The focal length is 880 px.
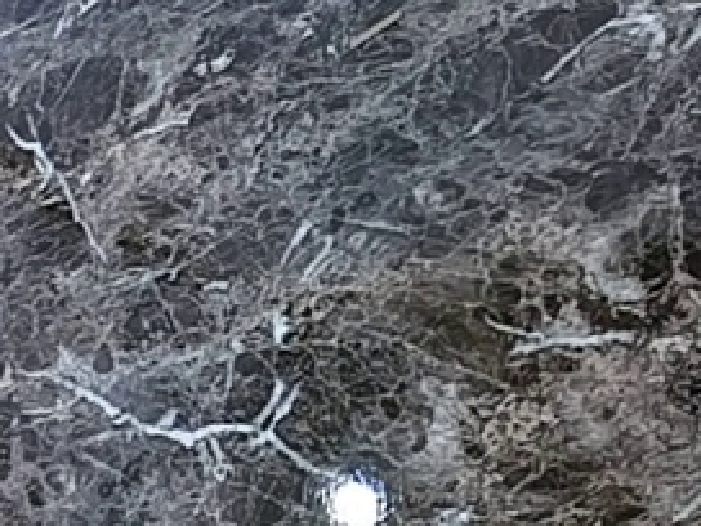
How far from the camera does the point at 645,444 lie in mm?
297

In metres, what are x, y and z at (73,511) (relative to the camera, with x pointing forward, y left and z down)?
(0.435, 0.146, 0.129)

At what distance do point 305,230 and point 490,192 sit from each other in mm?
93

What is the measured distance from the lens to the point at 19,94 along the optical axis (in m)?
0.585

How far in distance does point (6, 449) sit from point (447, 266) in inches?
11.19

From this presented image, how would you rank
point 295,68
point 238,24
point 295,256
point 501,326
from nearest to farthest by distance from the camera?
1. point 501,326
2. point 295,256
3. point 295,68
4. point 238,24

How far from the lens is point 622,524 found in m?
0.293

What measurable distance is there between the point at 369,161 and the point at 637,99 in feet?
0.410

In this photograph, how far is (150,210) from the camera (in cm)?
47.0

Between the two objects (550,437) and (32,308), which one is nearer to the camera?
(550,437)

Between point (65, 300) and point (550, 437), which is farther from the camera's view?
point (65, 300)

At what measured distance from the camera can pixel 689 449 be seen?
0.288 metres

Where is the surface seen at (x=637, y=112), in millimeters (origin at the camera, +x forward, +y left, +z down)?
(338, -115, -60)

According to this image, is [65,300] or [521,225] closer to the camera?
[521,225]

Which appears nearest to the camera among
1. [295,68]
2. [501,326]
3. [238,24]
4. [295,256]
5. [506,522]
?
[506,522]

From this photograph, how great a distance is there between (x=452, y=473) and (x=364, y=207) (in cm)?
12.6

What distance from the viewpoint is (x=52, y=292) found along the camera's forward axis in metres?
0.494

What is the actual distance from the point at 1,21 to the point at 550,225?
0.490m

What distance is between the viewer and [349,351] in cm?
37.6

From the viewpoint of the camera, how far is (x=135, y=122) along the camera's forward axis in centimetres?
50.3

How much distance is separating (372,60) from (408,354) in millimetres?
148

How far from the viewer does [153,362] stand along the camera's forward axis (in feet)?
1.425

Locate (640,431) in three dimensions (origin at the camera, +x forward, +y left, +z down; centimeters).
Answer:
(30.0, -10.2, 6.1)
